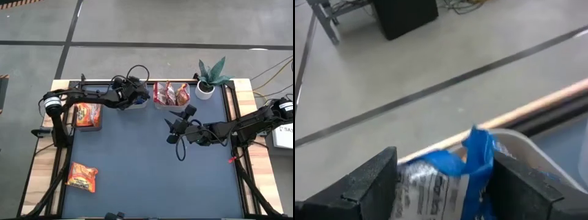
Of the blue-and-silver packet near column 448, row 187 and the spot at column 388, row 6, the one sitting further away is the spot at column 388, row 6.
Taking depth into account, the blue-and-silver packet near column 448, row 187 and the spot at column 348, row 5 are 2.8m apart.
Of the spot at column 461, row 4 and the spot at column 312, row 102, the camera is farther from the spot at column 461, row 4.
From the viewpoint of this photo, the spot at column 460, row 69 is 1.7m away.
